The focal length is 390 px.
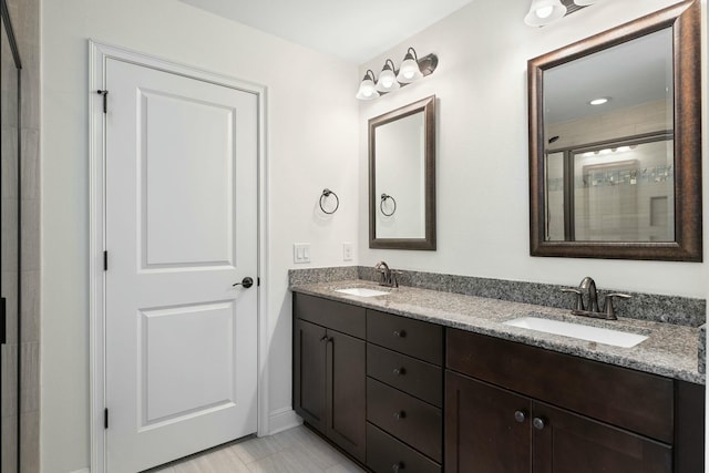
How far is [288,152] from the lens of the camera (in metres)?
2.42

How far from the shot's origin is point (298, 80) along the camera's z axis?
2.48 m

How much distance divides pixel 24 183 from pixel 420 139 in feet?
6.34

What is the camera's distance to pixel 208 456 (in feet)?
6.86

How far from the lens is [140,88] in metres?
1.93

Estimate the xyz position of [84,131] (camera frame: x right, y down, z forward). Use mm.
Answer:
(-1232, -481, 1776)

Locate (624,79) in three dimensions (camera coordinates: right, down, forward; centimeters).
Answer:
(105, -61, 151)

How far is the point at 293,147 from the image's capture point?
2.44 metres

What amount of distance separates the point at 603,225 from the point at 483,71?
3.15 ft

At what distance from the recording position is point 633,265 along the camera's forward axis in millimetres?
1490

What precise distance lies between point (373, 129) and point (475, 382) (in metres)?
1.79

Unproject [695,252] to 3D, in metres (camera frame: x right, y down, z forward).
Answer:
(1.16, 0.05, 1.33)

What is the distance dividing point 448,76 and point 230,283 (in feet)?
5.52

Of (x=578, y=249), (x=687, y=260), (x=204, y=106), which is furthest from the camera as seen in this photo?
(x=204, y=106)

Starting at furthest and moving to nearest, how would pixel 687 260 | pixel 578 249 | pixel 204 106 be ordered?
pixel 204 106 → pixel 578 249 → pixel 687 260

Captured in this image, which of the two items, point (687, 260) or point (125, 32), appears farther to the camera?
point (125, 32)

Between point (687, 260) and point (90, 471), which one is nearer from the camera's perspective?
point (687, 260)

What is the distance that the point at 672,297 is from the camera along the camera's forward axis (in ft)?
4.53

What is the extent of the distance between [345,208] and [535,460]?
184 cm

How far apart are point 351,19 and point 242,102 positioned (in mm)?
775

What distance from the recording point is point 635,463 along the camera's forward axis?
3.31 feet

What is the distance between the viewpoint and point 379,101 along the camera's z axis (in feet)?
8.55
